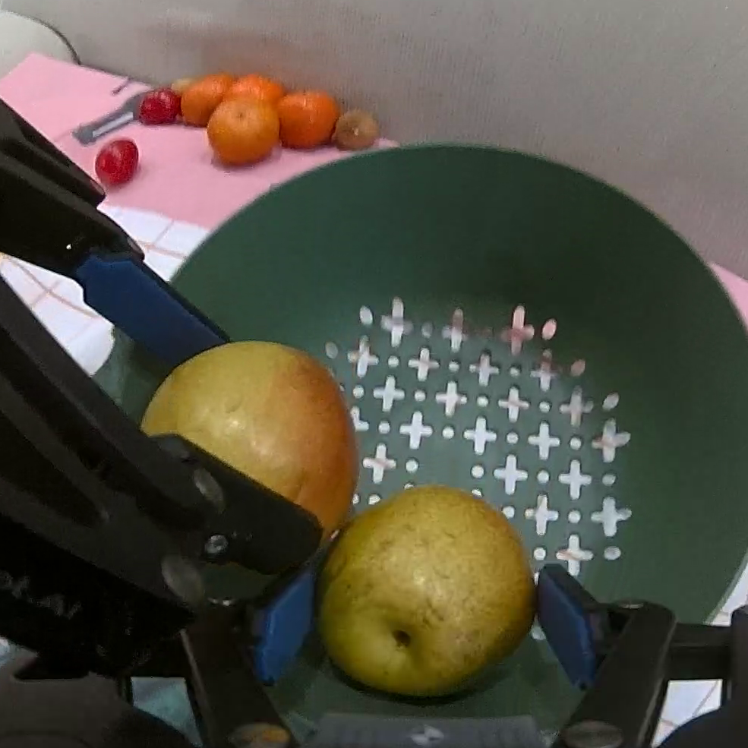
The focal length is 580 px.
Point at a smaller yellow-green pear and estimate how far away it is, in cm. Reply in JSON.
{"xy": [426, 589], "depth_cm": 12.5}
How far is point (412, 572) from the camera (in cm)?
12.6
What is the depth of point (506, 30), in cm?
27.2
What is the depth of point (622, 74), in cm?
26.0
